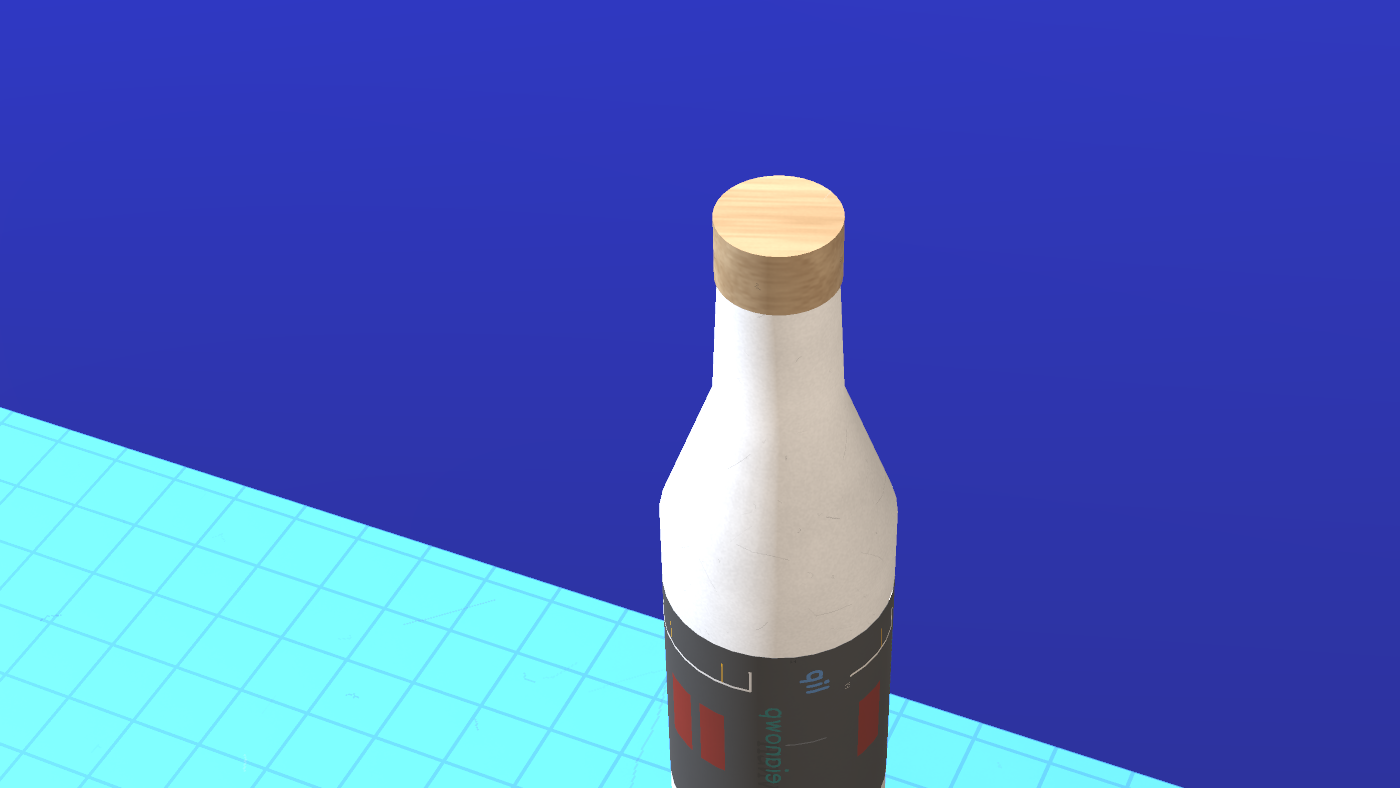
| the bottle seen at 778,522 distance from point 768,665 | 1.8 inches |
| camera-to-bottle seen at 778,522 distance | 23.3 inches |
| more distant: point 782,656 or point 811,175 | Point 811,175 |
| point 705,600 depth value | 24.0 inches |
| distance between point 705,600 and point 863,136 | 19.7 inches |
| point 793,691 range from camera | 24.5 inches |
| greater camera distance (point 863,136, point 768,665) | Point 863,136 |
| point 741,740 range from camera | 25.1 inches |
